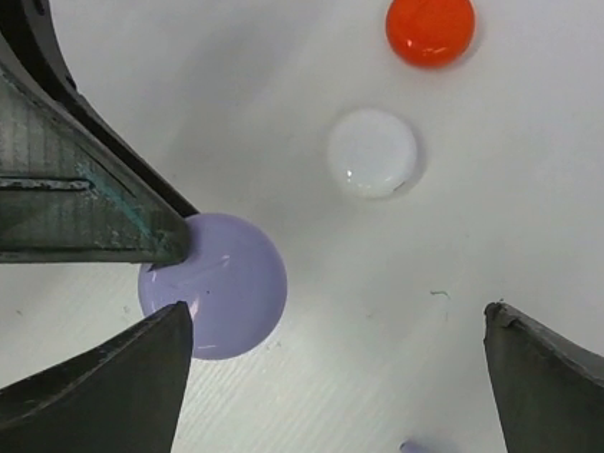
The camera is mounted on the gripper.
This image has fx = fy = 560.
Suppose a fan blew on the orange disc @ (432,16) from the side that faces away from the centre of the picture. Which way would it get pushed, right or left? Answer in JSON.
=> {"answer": "left"}
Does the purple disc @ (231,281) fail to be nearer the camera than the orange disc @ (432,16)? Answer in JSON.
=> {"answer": "no"}
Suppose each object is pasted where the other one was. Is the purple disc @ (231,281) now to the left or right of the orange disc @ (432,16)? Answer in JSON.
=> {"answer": "right"}
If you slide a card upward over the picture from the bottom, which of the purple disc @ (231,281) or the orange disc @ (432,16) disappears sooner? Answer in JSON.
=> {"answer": "the purple disc"}
